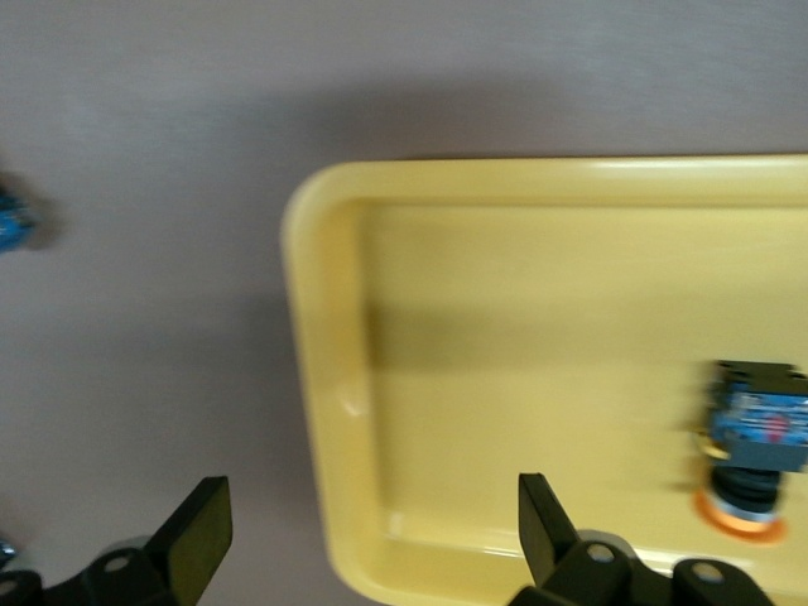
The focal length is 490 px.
Operator: Laying a cloth over one half of the frame, left or right, which half leaves the blue relay at (759, 410) covered?
Robot: right
Operator: With col = 1 - int(2 * x / width), which index would the blue relay at (759, 410) get, column 0 or column 1?
Robot: column 0
